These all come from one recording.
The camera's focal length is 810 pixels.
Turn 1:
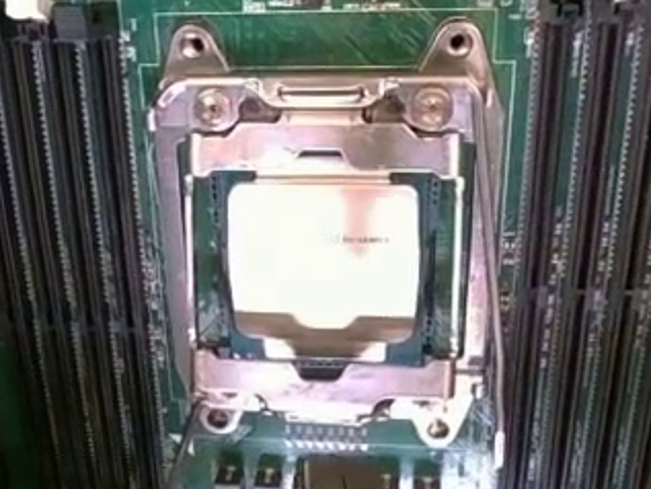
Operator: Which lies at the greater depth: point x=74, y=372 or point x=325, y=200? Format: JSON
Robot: {"estimate": "point x=74, y=372"}
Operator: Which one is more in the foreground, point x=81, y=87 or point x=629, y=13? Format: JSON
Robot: {"estimate": "point x=629, y=13"}
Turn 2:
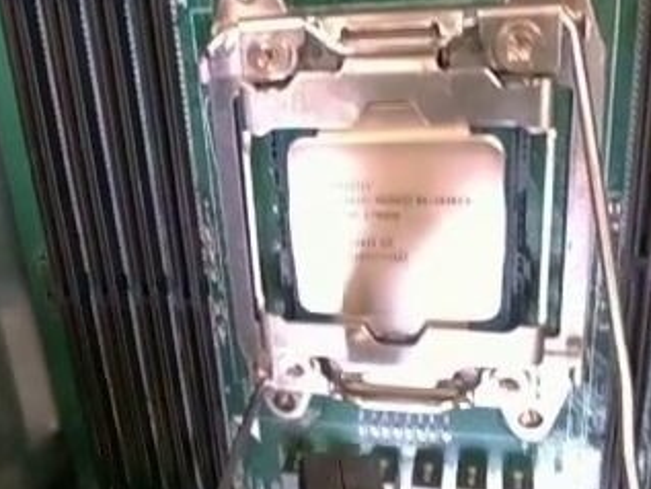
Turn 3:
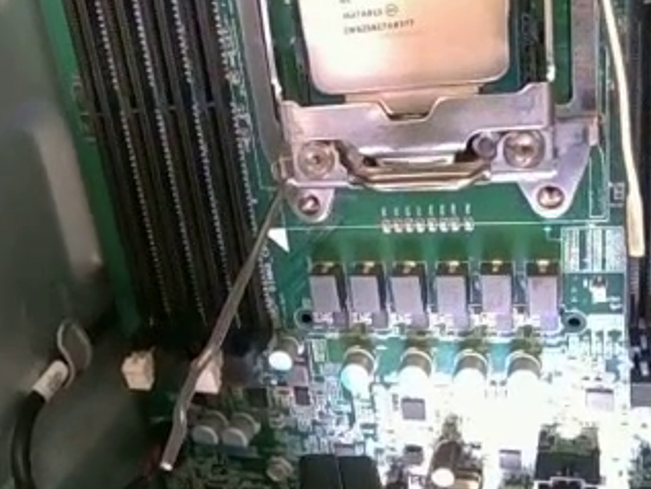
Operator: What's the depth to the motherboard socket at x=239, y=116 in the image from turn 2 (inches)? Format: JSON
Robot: {"estimate_in": 6.6}
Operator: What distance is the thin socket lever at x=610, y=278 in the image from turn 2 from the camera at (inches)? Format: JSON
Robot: {"estimate_in": 6.5}
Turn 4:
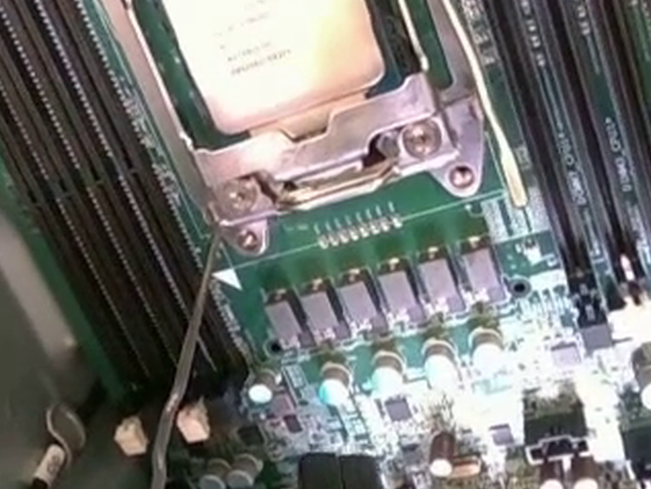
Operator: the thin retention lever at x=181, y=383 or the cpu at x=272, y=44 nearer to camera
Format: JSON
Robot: {"estimate": "cpu"}
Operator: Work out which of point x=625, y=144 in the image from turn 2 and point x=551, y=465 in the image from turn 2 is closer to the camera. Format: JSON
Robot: {"estimate": "point x=625, y=144 in the image from turn 2"}
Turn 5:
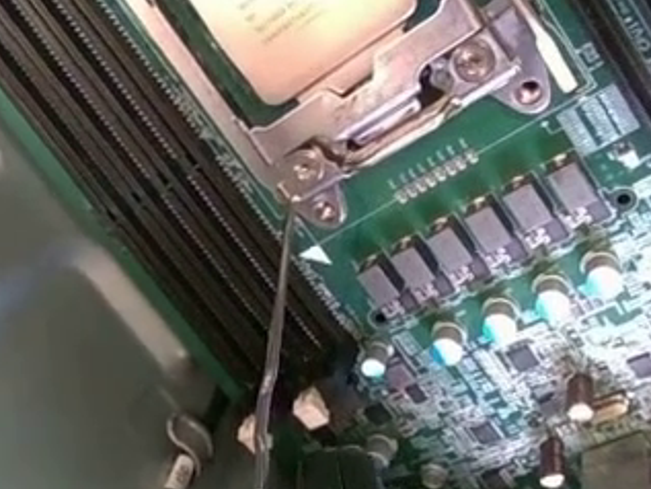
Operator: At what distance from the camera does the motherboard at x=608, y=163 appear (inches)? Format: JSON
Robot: {"estimate_in": 7.2}
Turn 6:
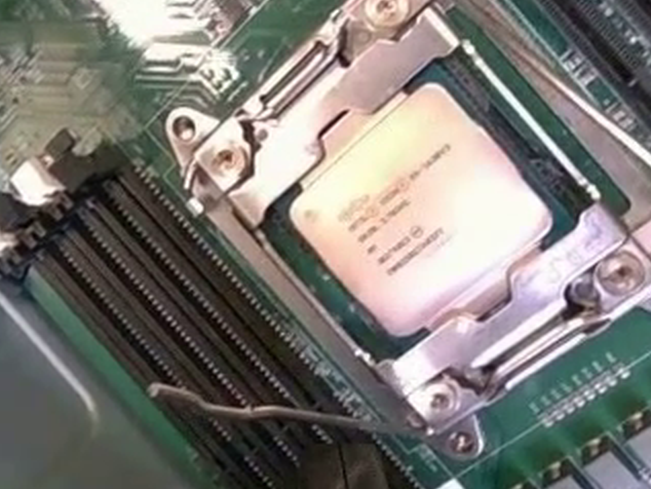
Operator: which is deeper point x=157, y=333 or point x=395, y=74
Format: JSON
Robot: {"estimate": "point x=157, y=333"}
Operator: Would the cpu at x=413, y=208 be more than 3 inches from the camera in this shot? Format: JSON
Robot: {"estimate": true}
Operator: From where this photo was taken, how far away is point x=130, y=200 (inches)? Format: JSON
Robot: {"estimate_in": 7.4}
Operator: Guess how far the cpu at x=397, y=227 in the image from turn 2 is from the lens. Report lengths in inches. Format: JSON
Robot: {"estimate_in": 6.5}
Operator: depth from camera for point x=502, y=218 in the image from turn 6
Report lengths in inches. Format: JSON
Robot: {"estimate_in": 6.5}
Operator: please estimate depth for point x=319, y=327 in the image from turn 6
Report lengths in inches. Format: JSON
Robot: {"estimate_in": 7.4}
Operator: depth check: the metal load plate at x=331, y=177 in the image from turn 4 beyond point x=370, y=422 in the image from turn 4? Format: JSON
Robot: {"estimate": false}
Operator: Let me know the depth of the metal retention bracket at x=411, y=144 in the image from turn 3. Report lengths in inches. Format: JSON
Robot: {"estimate_in": 7.1}
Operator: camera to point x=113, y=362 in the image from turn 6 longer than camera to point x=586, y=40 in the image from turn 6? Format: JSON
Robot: {"estimate": true}
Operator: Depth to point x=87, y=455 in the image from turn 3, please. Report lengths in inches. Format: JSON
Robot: {"estimate_in": 8.6}
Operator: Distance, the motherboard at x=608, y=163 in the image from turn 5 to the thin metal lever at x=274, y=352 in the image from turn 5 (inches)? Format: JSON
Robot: {"estimate_in": 3.7}
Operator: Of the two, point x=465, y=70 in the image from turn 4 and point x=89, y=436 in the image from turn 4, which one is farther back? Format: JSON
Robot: {"estimate": "point x=89, y=436 in the image from turn 4"}
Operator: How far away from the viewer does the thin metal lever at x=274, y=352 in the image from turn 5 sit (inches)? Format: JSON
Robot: {"estimate_in": 8.4}
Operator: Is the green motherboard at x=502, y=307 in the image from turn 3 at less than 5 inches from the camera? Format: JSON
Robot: {"estimate": false}
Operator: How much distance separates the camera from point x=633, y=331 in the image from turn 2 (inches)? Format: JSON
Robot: {"estimate_in": 6.6}
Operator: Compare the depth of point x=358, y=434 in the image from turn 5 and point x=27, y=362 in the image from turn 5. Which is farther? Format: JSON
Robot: {"estimate": "point x=358, y=434 in the image from turn 5"}
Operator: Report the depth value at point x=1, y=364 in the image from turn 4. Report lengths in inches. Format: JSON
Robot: {"estimate_in": 8.3}
